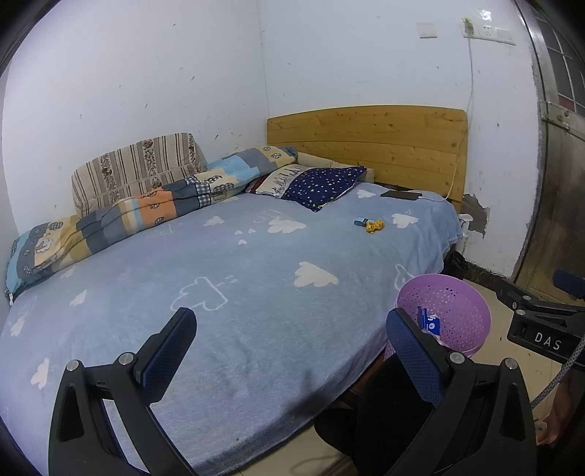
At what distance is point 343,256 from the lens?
53.7 cm

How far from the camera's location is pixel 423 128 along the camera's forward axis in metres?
0.750

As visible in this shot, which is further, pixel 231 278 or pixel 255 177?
pixel 255 177

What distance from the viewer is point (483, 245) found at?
75.3cm

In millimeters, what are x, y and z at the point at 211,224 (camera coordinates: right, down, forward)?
(-309, -74, 833)

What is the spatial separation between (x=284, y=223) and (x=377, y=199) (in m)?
0.386

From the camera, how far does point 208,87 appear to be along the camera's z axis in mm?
1157

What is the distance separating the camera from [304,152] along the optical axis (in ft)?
4.408

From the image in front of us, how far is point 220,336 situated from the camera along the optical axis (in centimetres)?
35.1

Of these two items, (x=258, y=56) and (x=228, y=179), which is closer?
(x=228, y=179)

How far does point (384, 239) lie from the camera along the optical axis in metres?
0.582

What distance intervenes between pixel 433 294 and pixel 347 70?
1.164 meters

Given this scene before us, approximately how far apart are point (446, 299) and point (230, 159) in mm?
1144

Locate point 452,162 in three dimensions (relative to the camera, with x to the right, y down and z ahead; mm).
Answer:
(670, -333, 706)

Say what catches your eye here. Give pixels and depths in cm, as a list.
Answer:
- folded quilt [146,205]: 86.2 cm
- blue cloud blanket [219,286]: 47.7 cm

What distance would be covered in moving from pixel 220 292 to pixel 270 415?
28.2 centimetres

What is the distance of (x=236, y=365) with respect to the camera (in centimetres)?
30.1

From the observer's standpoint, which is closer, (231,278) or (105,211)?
(231,278)
